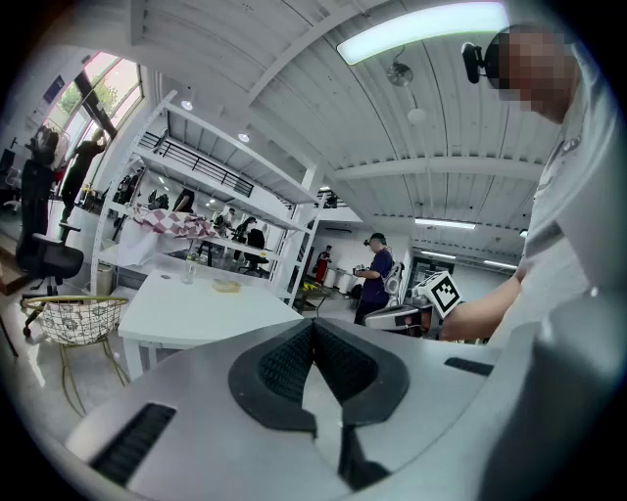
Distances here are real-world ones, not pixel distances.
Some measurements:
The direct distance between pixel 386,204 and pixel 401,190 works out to 73 cm.
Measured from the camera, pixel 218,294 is 72 cm away.
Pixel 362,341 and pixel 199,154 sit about 205 cm from each other.
